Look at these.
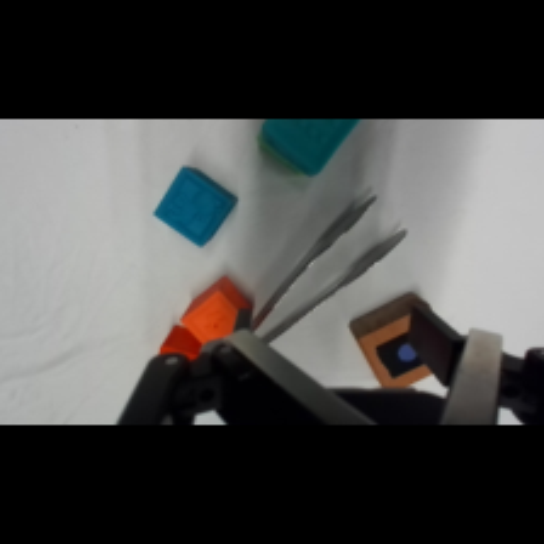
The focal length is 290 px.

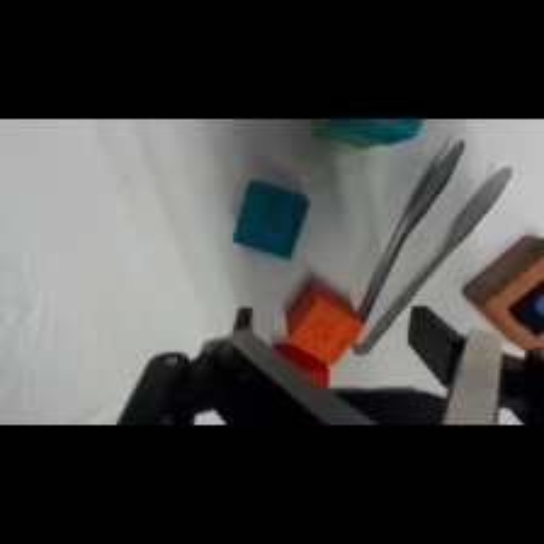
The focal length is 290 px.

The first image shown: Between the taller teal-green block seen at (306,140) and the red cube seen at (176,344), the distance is 0.248 m.
